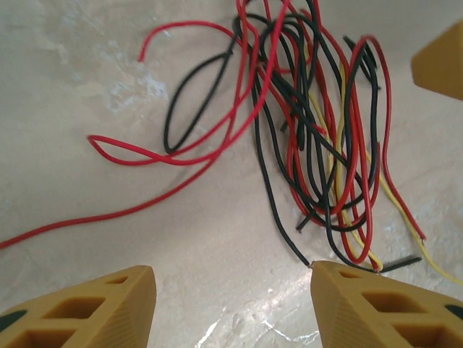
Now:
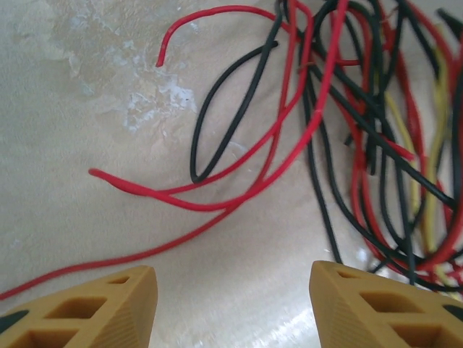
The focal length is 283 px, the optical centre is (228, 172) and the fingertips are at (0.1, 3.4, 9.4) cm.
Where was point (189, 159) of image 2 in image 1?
[162, 136]
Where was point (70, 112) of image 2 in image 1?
[60, 94]
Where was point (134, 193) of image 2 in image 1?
[117, 163]
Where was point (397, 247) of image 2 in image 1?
[319, 201]
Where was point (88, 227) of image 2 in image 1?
[74, 190]
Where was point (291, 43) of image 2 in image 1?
[244, 53]
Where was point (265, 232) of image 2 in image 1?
[222, 196]
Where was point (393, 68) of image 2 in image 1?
[312, 75]
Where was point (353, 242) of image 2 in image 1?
[288, 203]
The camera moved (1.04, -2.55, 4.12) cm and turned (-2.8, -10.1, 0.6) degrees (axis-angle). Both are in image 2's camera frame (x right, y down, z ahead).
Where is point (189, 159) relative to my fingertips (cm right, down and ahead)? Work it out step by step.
In image 1: (162, 136)
Lens distortion: small
Corrected for the turn = (162, 136) rotated by (2.8, 10.1, -0.6) degrees = (212, 123)
Disparity in y = 123 - 159 = -36 px
Pixels from centre = 123 - 172 = -49 px
Depth = (focal length * move down - pixels from centre * move ahead) / disparity = (283 * (-2.55) - (-49) * 4.12) / (-36) = (-721.65 - (-201.88)) / (-36) = -519.77 / (-36) = 14.4 cm
Right of the camera = (x - centre x) * depth / focal length = (189 - 228) * 14.4 / 283 = -2.0 cm
Down from the camera = (y - centre y) * depth / focal length = (159 - 172) * 14.4 / 283 = -0.7 cm
Offset = (right, down, depth) - fingertips = (-2.0, -0.7, 14.4) - (0.1, 3.4, 9.4) = (-2.1, -4.1, 5.0) cm
Would closing now pinch that exact spot? no
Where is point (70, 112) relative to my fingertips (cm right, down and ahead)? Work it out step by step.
In image 1: (60, 94)
Lens distortion: small
Corrected for the turn = (60, 94) rotated by (2.8, 10.1, -0.6) degrees = (119, 87)
Disparity in x = 119 - 70 = 49 px
Pixels from centre = 119 - 228 = -109 px
Depth = (focal length * move right - pixels from centre * move ahead) / disparity = (283 * 1.04 - (-109) * 4.12) / 49 = (294.32 - (-449.08)) / 49 = 743.4 / 49 = 15.2 cm
Right of the camera = (x - centre x) * depth / focal length = (70 - 228) * 15.2 / 283 = -8.5 cm
Down from the camera = (y - centre y) * depth / focal length = (112 - 172) * 15.2 / 283 = -3.2 cm
Offset = (right, down, depth) - fingertips = (-8.5, -3.2, 15.2) - (0.1, 3.4, 9.4) = (-8.6, -6.6, 5.8) cm
Would closing now pinch that exact spot? no
